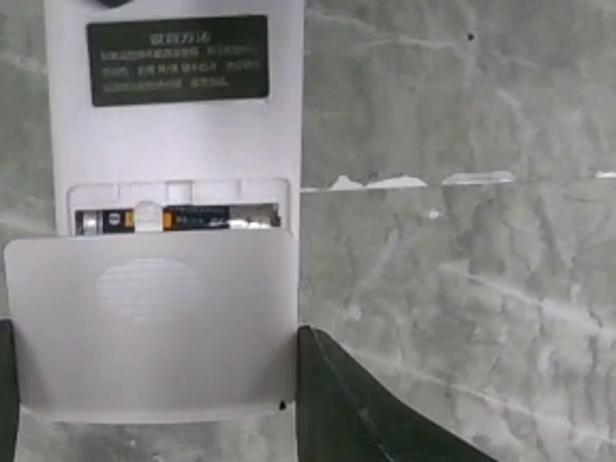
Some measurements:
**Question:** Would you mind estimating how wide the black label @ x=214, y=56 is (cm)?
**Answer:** around 1.7 cm

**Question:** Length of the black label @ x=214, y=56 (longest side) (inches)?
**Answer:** around 1.4 in

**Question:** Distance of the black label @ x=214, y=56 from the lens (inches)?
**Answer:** around 6.8 in

